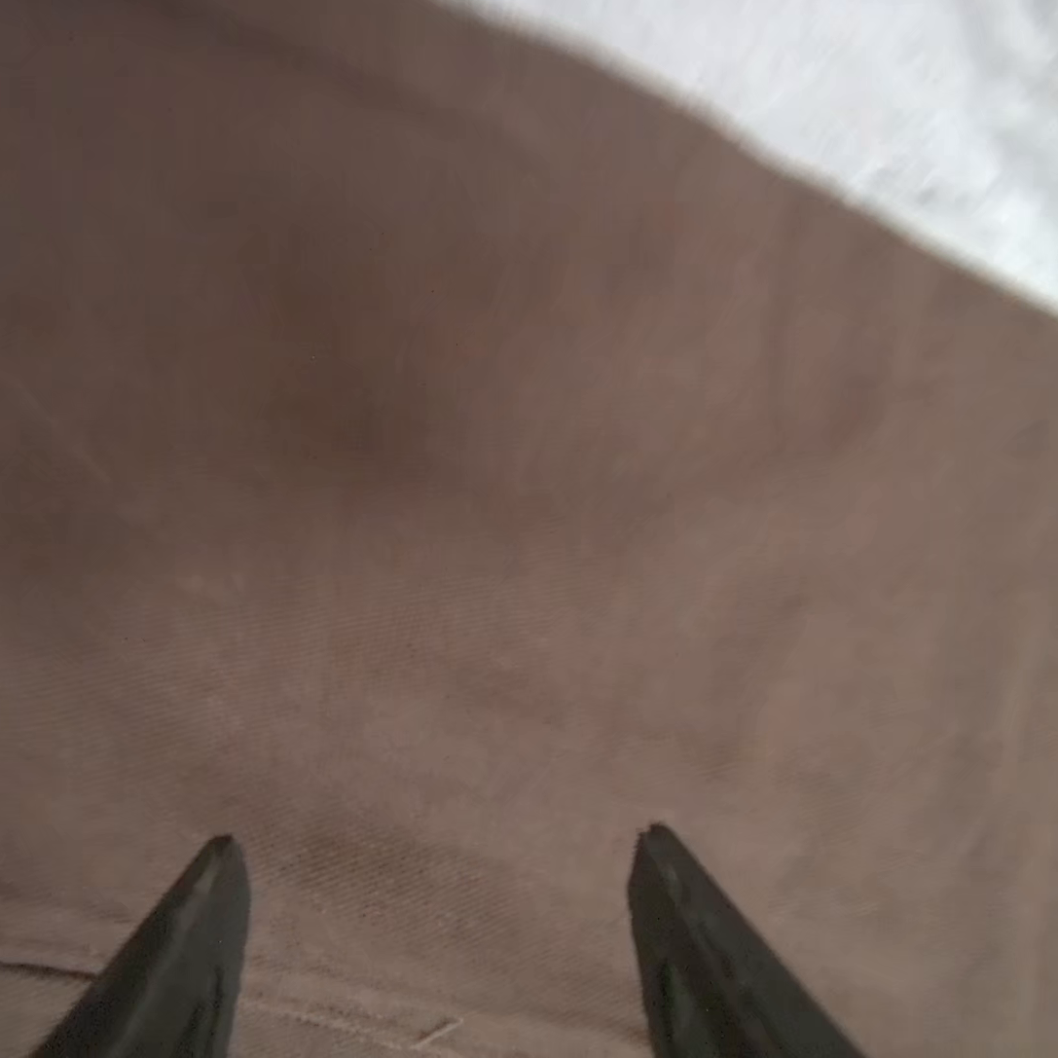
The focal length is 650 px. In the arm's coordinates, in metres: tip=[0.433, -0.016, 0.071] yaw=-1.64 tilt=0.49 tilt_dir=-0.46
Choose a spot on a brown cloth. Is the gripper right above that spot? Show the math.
Brown cloth: at (336, 459)
Spot straight below the gripper: (380, 726)
Error right in the picture ≈ -0.010 m
Error up in the picture ≈ 0.057 m
Picture right, in the arm's axes = (cos(yaw), sin(yaw)) = (cos(-1.64), sin(-1.64)) = (-0.069, -0.998)
Picture up, in the arm's axes = (-sin(yaw), cos(yaw)) = (0.998, -0.069)
Move = error right × picture right + error up × picture up = -0.010 × (-0.069, -0.998) + 0.057 × (0.998, -0.069) = (0.058, 0.006) m
Goal = tip + move = (0.433, -0.016) + (0.058, 0.006) = (0.491, -0.010) m
Length of the move = √(0.058² + 0.006²) = 0.058 m
Lined up (within 0.02 m)? 0.058 ≥ 0.02, so no
